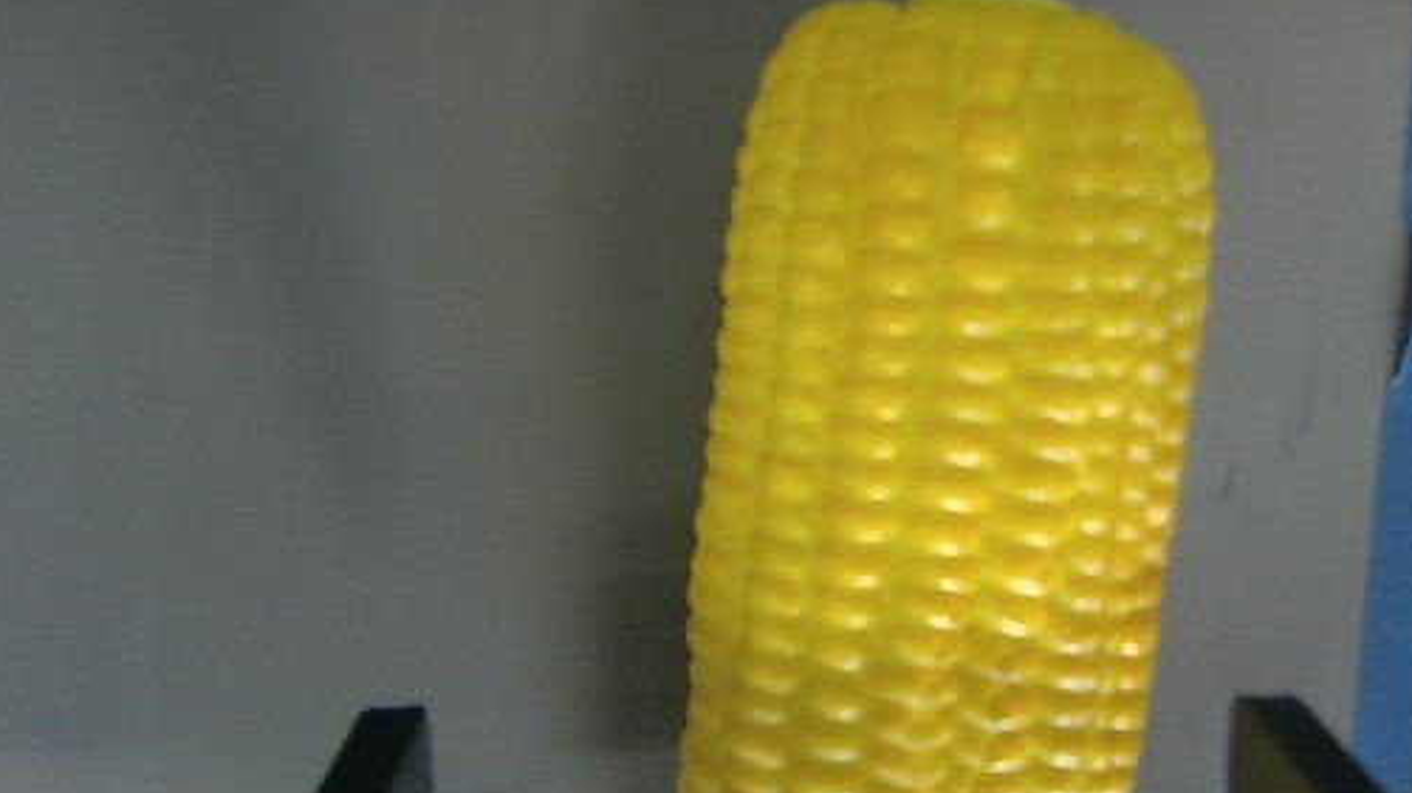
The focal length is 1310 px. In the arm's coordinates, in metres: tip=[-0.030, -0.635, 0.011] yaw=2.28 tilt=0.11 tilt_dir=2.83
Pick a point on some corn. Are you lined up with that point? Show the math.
Corn: at (970, 238)
Going straight down, the gripper lands at: (817, 732)
Offset right in the image ≈ 0.008 m
Offset up in the image ≈ 0.062 m
Image right, in the arm's axes = (cos(yaw), sin(yaw)) = (cos(2.28), sin(2.28)) = (-0.651, 0.759)
Image up, in the arm's axes = (-sin(yaw), cos(yaw)) = (-0.759, -0.651)
Move = offset right × image right + offset up × image up = 0.008 × (-0.651, 0.759) + 0.062 × (-0.759, -0.651) = (-0.052, -0.034) m
Target = tip + move = (-0.030, -0.635) + (-0.052, -0.034) = (-0.082, -0.669) m
Distance to move = √((-0.052)² + (-0.034)²) = 0.062 m
Lined up (within 0.02 m)? 0.062 ≥ 0.02, so no
